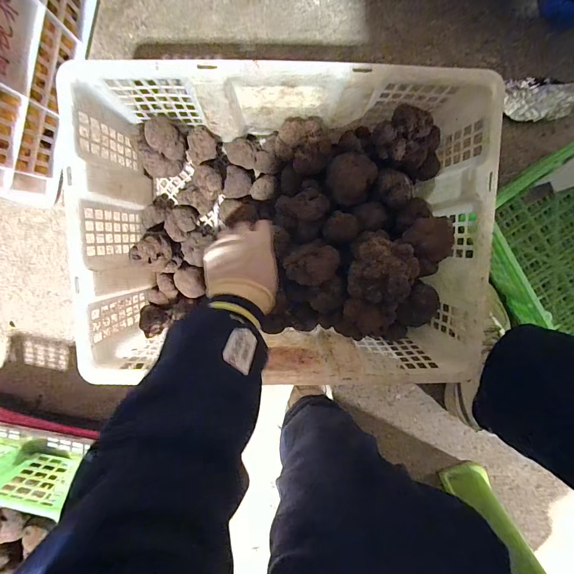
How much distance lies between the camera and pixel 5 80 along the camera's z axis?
15.71 inches

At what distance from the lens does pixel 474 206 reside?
0.41 meters

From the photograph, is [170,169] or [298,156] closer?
[298,156]

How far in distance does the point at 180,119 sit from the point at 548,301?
62.2 cm

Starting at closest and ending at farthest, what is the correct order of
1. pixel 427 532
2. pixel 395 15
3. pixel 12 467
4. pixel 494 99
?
pixel 427 532 < pixel 494 99 < pixel 12 467 < pixel 395 15

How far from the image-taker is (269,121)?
1.595 feet

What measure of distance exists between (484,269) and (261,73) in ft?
1.08

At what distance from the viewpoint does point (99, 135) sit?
0.42 m

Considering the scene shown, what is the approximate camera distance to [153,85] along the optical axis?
39.3 cm

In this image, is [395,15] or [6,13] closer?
[6,13]

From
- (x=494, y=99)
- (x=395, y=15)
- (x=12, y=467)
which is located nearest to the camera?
(x=494, y=99)

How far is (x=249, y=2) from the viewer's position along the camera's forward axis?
504 mm

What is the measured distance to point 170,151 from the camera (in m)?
0.46

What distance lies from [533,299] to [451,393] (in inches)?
7.90

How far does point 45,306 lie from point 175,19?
477 mm

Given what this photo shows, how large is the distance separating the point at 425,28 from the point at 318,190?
0.957 ft

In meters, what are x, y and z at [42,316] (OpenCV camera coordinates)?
(-0.392, 0.047, 0.562)

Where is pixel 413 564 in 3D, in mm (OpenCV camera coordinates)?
(86, 188, 237)

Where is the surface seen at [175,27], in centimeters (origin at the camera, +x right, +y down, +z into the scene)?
(-16.2, -37.7, 50.8)

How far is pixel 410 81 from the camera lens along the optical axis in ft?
1.27

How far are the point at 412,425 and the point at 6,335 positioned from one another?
69.2cm

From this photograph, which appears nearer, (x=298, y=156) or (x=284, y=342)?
(x=298, y=156)

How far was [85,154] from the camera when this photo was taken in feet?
1.28
